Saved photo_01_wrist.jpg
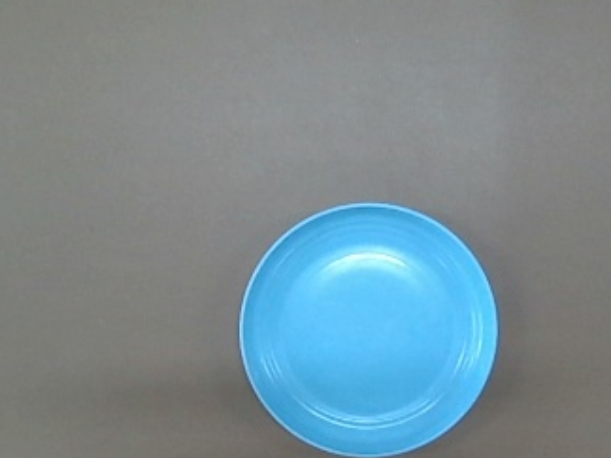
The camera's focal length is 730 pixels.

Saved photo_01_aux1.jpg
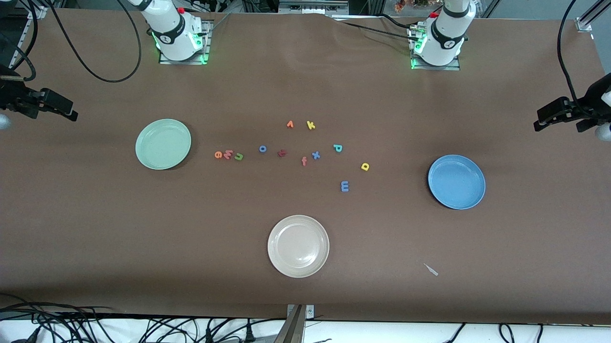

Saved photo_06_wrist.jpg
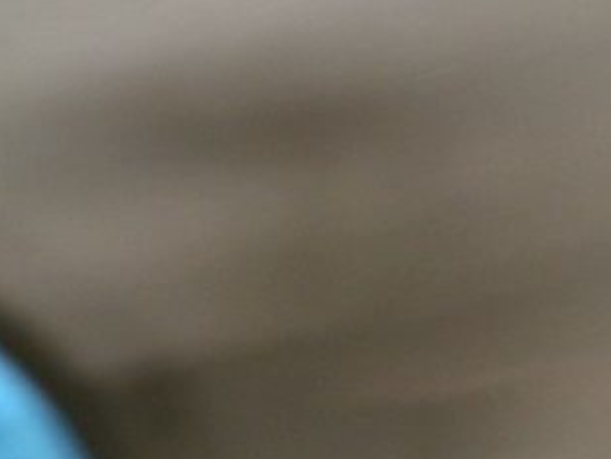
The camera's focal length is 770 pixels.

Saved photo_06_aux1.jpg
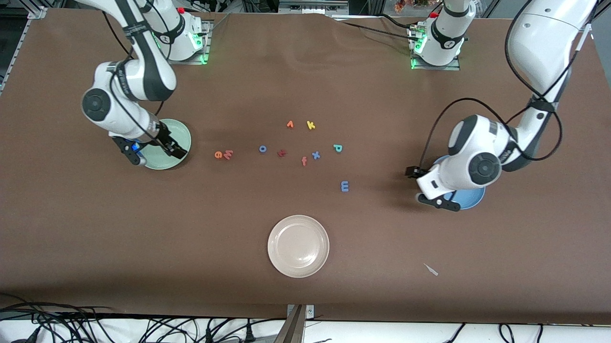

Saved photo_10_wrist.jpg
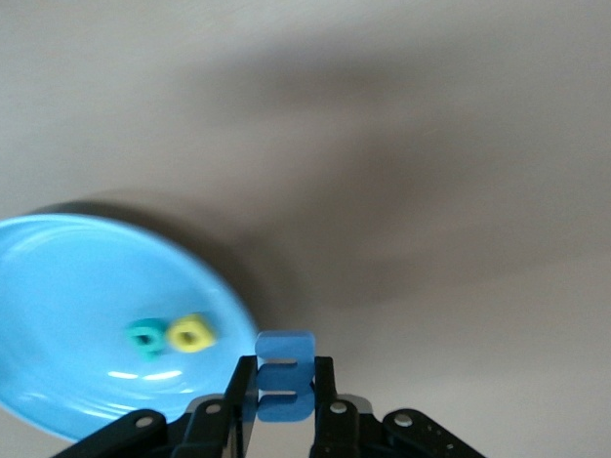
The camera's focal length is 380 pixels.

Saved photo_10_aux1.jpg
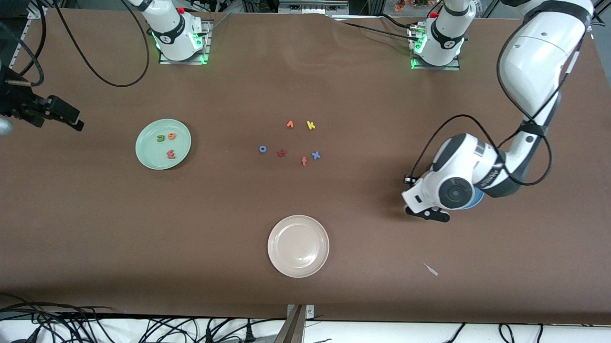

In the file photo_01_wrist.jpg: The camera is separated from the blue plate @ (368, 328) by 57.0 cm.
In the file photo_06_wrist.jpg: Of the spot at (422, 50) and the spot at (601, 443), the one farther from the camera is the spot at (601, 443).
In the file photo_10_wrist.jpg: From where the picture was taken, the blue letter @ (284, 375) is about 14.4 cm away.
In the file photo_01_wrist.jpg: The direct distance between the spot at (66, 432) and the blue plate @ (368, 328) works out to 25.8 cm.
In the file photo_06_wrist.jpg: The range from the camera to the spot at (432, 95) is 20.4 cm.
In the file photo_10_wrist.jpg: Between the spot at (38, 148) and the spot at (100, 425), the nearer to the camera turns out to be the spot at (38, 148).
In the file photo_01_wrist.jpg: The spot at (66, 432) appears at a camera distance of 58.4 cm.
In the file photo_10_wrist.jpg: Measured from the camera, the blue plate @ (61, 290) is 23.3 cm away.
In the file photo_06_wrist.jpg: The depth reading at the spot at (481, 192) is 21.2 cm.
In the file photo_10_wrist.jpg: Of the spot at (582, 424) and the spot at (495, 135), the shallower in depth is the spot at (495, 135).
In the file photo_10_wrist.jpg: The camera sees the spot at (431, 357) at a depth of 25.0 cm.
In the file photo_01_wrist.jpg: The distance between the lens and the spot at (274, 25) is 57.8 cm.
